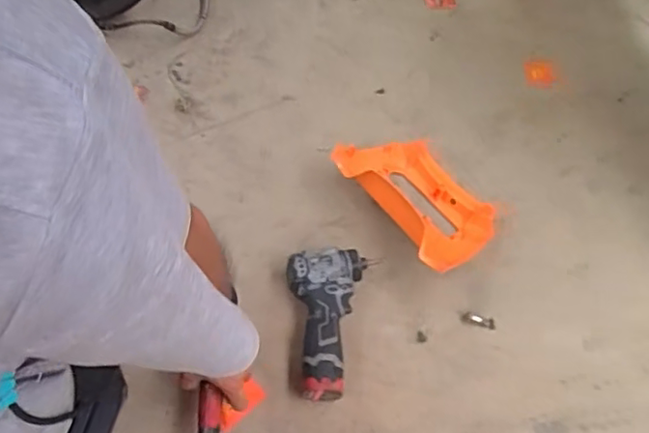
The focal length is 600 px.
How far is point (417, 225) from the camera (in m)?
0.884
